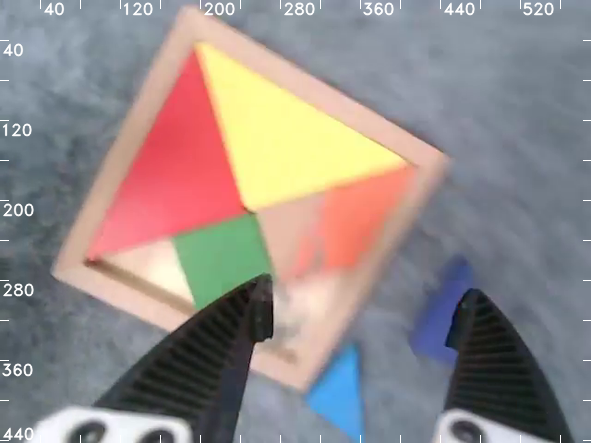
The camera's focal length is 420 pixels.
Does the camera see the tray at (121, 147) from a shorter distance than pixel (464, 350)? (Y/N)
N

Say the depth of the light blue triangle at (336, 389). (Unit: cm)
19.0 centimeters

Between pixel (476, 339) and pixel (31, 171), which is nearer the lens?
pixel (476, 339)

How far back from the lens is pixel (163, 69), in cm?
16.8 centimeters

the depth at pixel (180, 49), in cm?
16.7 centimeters

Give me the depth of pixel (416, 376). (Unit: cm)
19.7 centimeters

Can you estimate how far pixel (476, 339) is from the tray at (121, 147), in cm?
14.9 centimeters

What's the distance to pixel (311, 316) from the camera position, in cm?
18.7 centimeters

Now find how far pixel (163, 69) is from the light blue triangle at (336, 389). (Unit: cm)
15.7 centimeters

